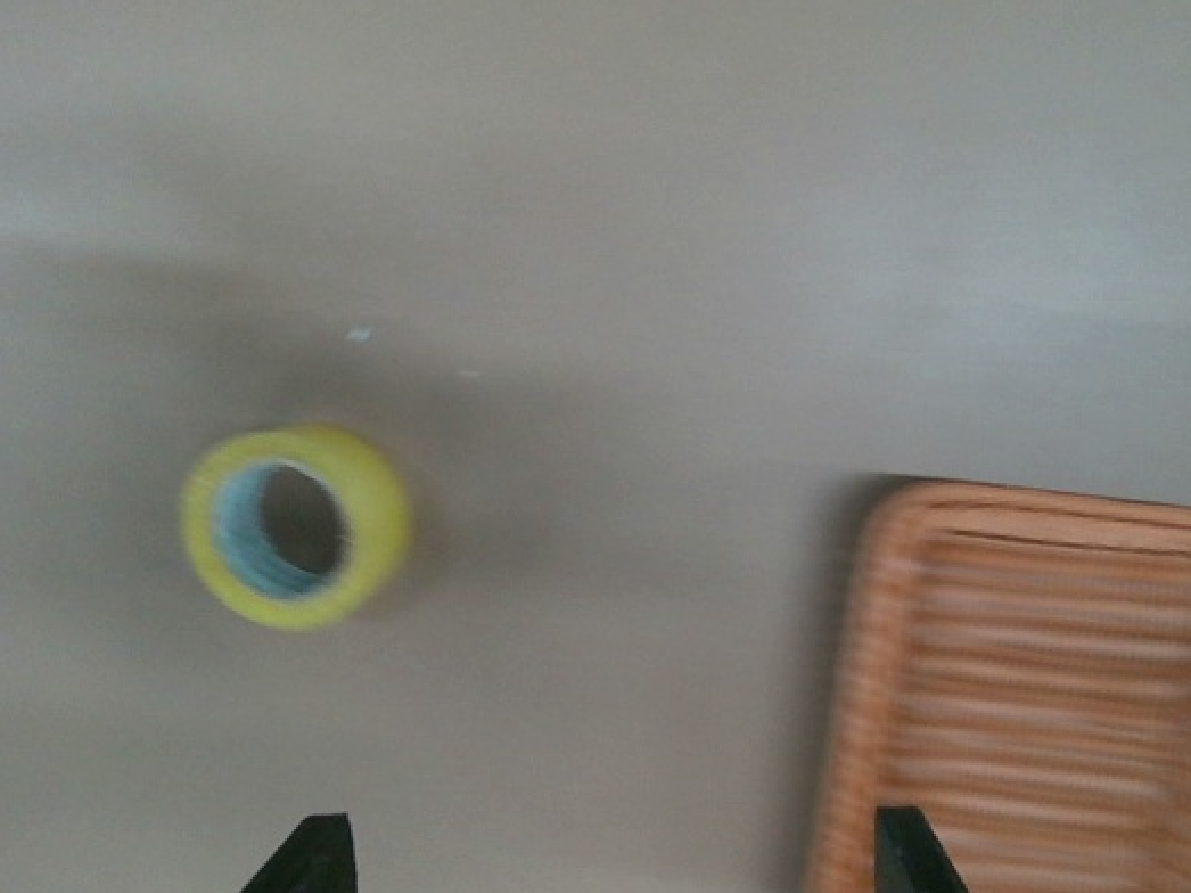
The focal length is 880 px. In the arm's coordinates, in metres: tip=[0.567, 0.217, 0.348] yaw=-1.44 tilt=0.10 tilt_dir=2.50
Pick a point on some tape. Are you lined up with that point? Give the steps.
Tape: at (242, 568)
Going straight down, the gripper lands at: (692, 496)
Gap right in the image ≈ -0.246 m
Gap up in the image ≈ -0.033 m
Image right, in the arm's axes = (cos(yaw), sin(yaw)) = (cos(-1.44), sin(-1.44)) = (0.130, -0.991)
Image up, in the arm's axes = (-sin(yaw), cos(yaw)) = (0.991, 0.130)
Move = gap right × image right + gap up × image up = -0.246 × (0.130, -0.991) + (-0.033) × (0.991, 0.130) = (-0.065, 0.239) m
Goal = tip + move = (0.567, 0.217) + (-0.065, 0.239) = (0.502, 0.456) m
Distance to move = √((-0.065)² + 0.239²) = 0.248 m
Lined up (within 0.02 m)? 0.248 ≥ 0.02, so no
